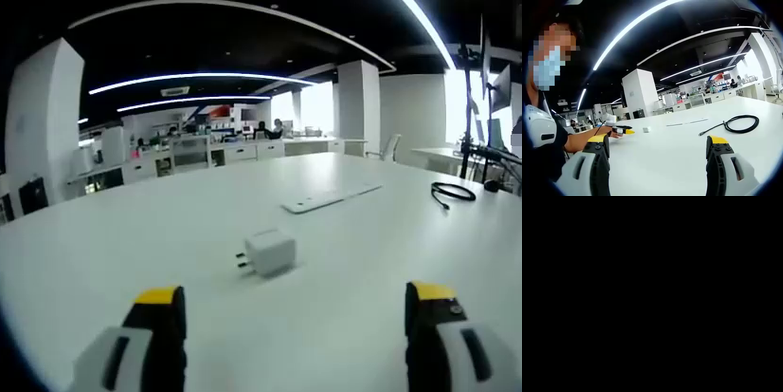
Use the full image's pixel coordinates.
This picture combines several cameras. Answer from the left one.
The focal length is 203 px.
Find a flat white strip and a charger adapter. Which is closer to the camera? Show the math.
Flat white strip: at (330, 197), depth ~ 43.0 cm
Charger adapter: at (270, 250), depth ~ 19.3 cm
Compare the depths: 19.3 < 43.0
Answer: charger adapter
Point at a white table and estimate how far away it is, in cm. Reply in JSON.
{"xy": [363, 281], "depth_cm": 18.8}
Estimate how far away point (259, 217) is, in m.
0.343
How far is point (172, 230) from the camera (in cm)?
29.1
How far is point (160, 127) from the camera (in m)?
5.479
